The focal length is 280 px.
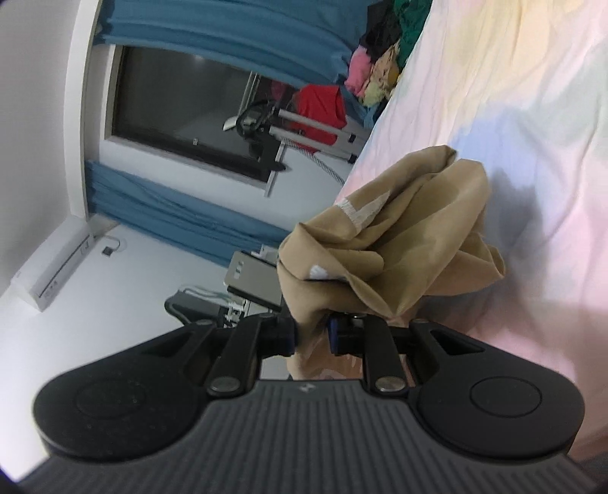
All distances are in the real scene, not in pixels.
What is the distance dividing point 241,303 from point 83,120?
1.831m

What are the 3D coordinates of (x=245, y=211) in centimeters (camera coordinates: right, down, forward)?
(-47.4, -19.4, 204.6)

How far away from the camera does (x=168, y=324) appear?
1633mm

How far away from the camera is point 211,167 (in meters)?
1.867

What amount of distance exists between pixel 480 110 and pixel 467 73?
90 mm

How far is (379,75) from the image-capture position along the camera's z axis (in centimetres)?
103.8

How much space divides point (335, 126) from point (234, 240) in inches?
47.51

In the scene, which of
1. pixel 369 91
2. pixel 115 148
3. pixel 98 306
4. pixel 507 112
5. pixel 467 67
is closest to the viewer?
pixel 507 112

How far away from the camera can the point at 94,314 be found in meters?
1.400

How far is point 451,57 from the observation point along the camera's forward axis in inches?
14.11

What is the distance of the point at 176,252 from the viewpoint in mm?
2148

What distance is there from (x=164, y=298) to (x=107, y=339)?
1.755 feet

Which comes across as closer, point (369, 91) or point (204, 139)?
point (369, 91)

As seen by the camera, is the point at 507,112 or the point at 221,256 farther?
the point at 221,256

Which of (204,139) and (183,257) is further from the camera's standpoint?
(183,257)

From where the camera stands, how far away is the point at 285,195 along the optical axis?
1937mm

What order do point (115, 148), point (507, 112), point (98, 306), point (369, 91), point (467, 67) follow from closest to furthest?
point (507, 112) < point (467, 67) < point (369, 91) < point (98, 306) < point (115, 148)

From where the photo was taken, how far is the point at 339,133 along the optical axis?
4.164 feet

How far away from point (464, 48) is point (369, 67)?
95.5 cm

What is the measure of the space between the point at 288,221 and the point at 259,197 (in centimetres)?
28.4

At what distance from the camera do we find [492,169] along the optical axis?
0.825ft

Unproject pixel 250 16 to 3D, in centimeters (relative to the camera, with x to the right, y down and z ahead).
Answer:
(-31.5, -119.6, 114.9)

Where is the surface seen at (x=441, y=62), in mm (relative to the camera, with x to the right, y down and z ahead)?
(234, -309, 387)
